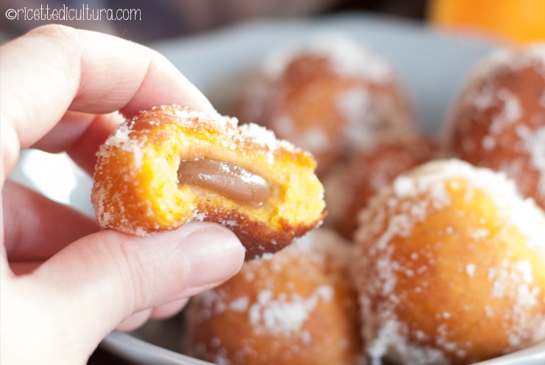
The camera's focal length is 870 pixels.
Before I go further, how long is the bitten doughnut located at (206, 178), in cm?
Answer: 5.6 cm
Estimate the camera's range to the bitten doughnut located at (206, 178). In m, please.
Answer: 0.215 m
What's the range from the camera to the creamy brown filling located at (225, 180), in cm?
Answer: 21.7 cm
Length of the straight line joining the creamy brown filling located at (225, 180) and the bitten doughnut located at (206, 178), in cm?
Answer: 0.5 cm
